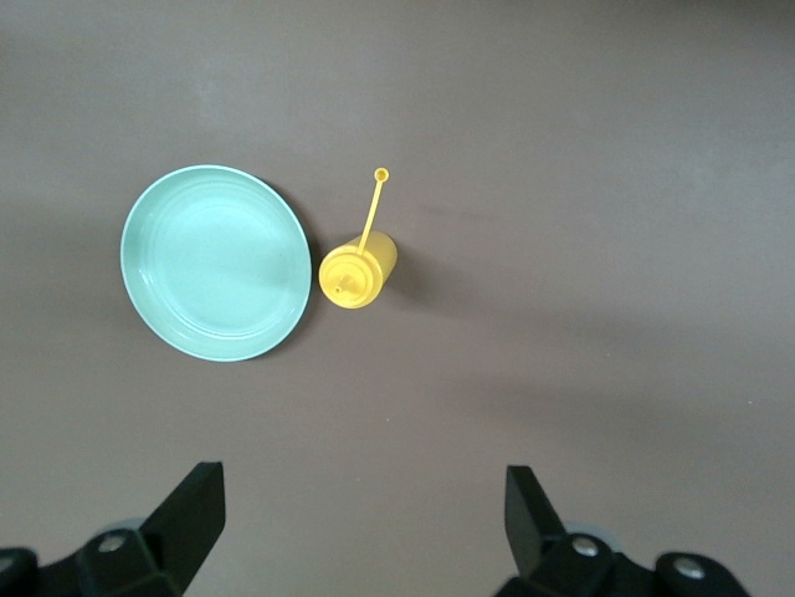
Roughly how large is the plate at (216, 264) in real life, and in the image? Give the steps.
Physical size ≈ 19.9 cm
Opposite edges: (216, 166), (216, 360)
Size in pixels = 360 − 166 = 194 px
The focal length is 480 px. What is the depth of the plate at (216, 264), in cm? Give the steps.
Distance = focal length × physical size ÷ size in pixels = 480 × 19.9 ÷ 194 = 49.2 cm
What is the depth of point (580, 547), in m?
0.10
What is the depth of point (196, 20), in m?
0.46
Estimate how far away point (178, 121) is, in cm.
48.1
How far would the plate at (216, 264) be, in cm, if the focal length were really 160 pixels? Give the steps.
Distance = focal length × physical size ÷ size in pixels = 160 × 19.9 ÷ 194 = 16.4 cm
